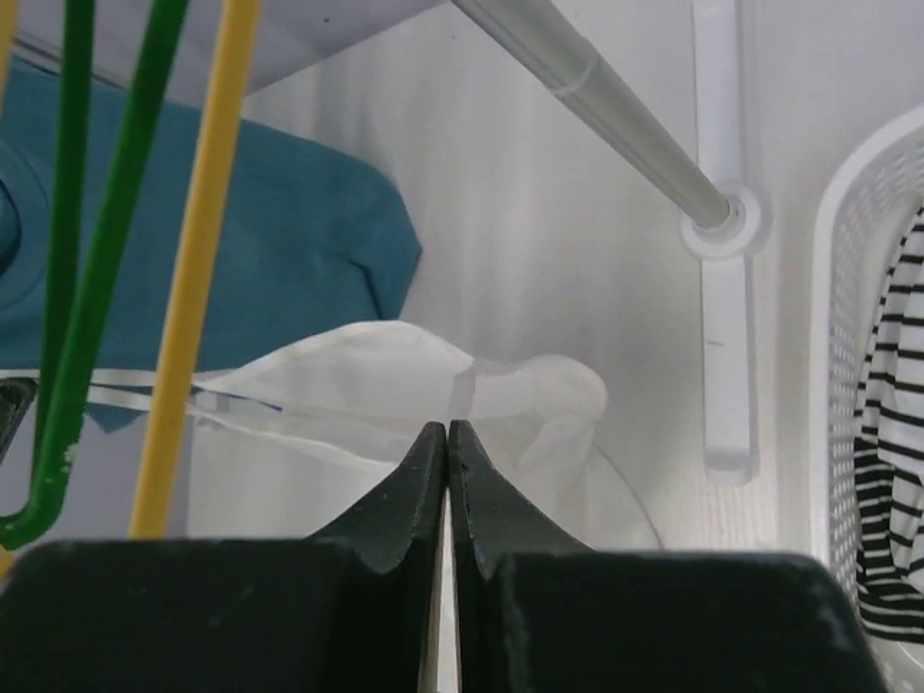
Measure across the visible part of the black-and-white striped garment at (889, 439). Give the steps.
True size ~ 22.4 cm
Edges: (889, 266), (889, 638)
Size in the image = 638 - 266 = 372 px
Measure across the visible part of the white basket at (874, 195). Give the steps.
True size ~ 23.0 cm
Edges: (812, 546), (883, 127)
Size in the image = sqrt((883 - 812)**2 + (546 - 127)**2) = 425 px
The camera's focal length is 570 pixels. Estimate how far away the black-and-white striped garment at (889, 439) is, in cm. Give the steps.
Depth = focal length * true size / size in the image = 570 * 22.4 / 372 = 34.3 cm
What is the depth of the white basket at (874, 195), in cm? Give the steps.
Depth = focal length * true size / size in the image = 570 * 23.0 / 425 = 30.8 cm
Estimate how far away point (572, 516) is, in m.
0.454
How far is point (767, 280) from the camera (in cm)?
40.5
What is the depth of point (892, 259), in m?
0.350
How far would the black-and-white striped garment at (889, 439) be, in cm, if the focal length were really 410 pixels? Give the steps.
Depth = focal length * true size / size in the image = 410 * 22.4 / 372 = 24.7 cm
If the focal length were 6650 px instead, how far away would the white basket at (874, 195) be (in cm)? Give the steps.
Depth = focal length * true size / size in the image = 6650 * 23.0 / 425 = 359.9 cm
